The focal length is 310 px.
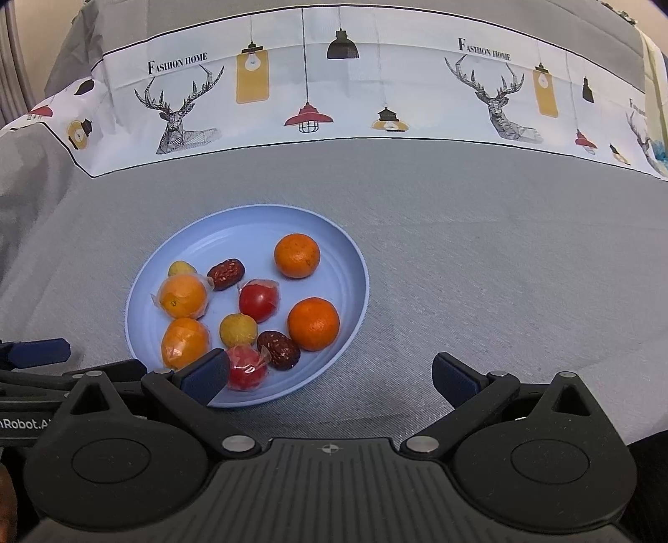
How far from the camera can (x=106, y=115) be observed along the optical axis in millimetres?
459

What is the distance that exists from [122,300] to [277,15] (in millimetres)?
551

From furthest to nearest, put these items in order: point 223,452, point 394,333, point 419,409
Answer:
point 394,333 > point 419,409 > point 223,452

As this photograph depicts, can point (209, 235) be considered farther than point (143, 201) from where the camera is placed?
No

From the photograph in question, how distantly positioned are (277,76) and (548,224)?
0.500m

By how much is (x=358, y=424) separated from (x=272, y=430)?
55mm

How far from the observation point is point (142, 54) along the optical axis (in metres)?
0.420

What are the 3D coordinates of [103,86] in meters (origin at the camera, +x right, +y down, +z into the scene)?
(-0.485, -0.413, 0.436)

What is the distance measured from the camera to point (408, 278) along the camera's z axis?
0.878 feet

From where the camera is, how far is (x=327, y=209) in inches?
13.18

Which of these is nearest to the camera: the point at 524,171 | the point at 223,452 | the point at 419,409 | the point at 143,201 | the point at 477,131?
the point at 223,452

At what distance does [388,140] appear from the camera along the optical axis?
44.8 centimetres

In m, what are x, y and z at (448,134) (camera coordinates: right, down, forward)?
(0.199, -0.248, 0.467)

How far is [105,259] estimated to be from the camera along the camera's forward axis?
296 mm

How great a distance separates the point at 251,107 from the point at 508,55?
0.544 metres

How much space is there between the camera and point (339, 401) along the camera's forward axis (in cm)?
19.6

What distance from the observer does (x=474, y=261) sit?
0.279 metres

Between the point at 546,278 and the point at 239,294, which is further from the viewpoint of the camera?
the point at 546,278

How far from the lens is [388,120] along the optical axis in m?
0.484

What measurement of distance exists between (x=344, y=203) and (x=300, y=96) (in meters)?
0.288

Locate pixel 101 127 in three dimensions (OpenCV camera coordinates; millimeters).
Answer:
(-472, -315, 457)

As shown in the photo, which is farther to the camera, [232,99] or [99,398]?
[232,99]

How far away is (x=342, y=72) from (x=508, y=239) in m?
0.412
